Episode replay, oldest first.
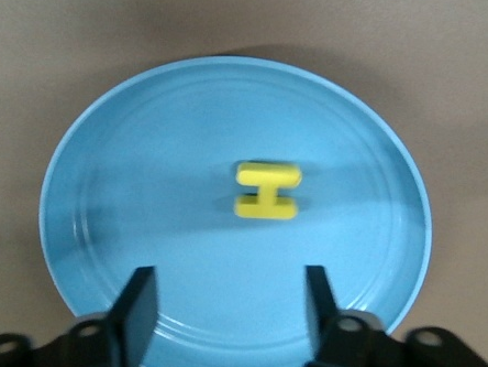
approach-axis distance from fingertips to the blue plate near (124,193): 0.069 metres.
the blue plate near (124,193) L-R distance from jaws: 0.061 metres left.
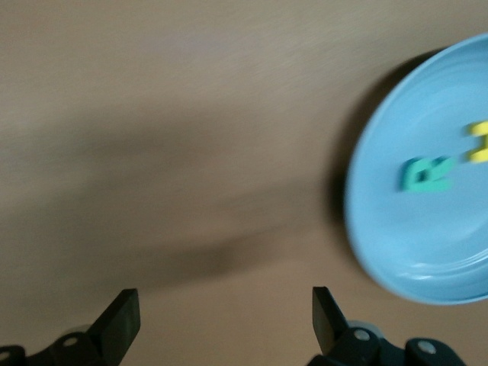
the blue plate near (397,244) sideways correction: 0.133 metres right.
